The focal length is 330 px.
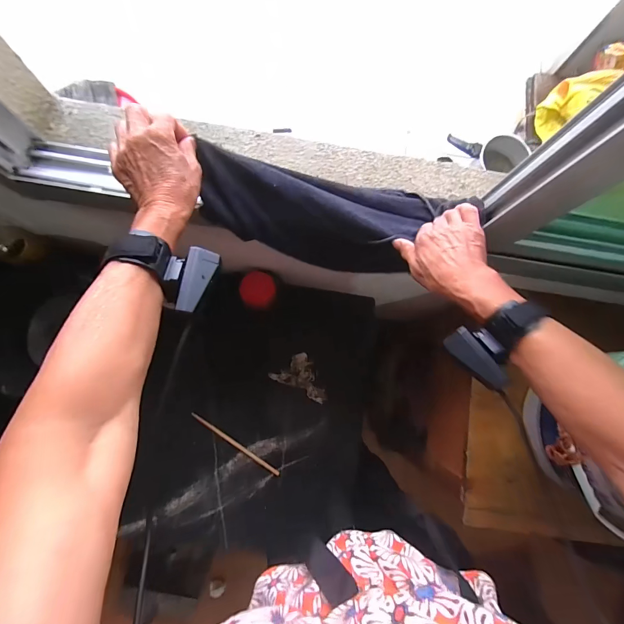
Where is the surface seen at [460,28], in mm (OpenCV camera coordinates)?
(723, -1381, 1590)

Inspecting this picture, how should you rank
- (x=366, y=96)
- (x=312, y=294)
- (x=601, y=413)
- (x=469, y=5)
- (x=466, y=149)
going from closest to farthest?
(x=601, y=413) → (x=312, y=294) → (x=466, y=149) → (x=366, y=96) → (x=469, y=5)

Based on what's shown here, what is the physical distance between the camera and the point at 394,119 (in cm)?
147.9

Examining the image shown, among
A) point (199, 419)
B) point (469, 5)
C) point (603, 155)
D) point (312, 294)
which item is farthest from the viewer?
point (469, 5)

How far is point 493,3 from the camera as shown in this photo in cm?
164.7

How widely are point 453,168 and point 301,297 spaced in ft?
1.84

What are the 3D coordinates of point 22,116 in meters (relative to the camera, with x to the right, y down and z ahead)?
(-0.413, -0.278, 0.466)

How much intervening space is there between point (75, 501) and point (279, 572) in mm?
331

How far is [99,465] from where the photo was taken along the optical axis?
7.87 inches

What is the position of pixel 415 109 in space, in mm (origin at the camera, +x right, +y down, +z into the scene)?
(466, -909, 1466)

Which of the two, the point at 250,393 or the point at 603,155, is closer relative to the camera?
the point at 603,155

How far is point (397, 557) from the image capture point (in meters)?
0.36

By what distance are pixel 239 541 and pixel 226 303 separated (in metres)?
0.56

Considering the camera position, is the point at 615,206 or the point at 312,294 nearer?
the point at 615,206

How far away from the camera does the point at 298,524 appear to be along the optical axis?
27.82 inches

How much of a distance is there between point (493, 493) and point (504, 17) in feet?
7.12

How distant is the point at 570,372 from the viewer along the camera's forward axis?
0.28 meters

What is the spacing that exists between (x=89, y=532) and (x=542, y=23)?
2410 mm

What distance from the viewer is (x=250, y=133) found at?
53.7 centimetres

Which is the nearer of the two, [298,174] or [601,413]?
[601,413]

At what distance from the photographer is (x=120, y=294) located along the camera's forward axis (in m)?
0.26

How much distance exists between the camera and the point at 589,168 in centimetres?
47.1
